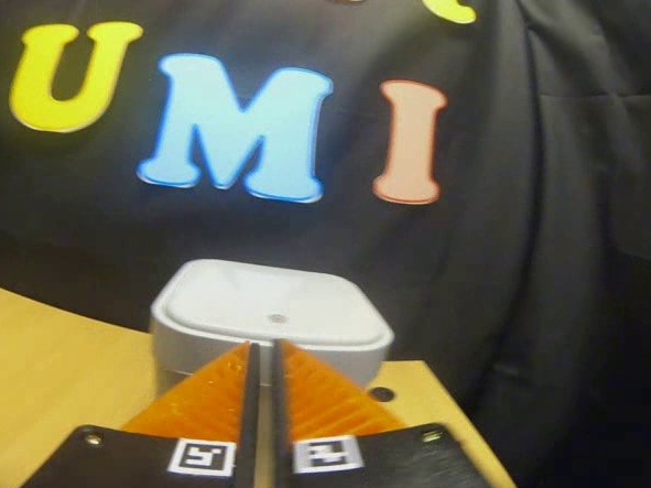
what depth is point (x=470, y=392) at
35.9 inches
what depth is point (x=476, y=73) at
29.4 inches
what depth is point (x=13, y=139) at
18.9 inches
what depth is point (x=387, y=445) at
3.0 inches
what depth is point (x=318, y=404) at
4.3 inches
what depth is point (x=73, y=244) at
22.5 inches
